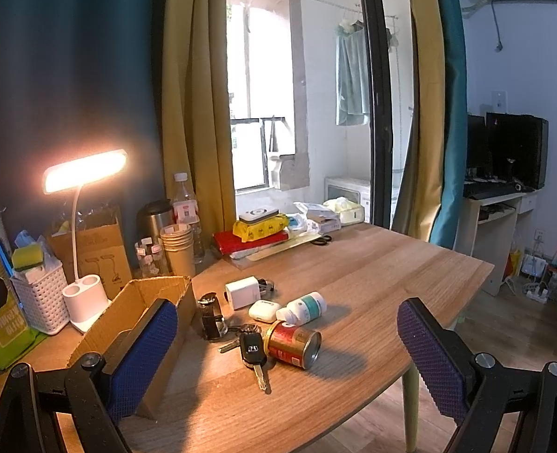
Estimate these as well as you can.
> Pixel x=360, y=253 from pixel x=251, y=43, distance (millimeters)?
2178 millimeters
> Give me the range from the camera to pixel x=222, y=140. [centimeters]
69.3 centimeters
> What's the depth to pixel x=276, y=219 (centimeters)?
73.9 centimeters
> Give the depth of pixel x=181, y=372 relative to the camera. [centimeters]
36.0 centimeters
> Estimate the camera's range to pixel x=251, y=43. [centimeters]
207.3 centimeters
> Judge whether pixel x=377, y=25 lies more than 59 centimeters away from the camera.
yes
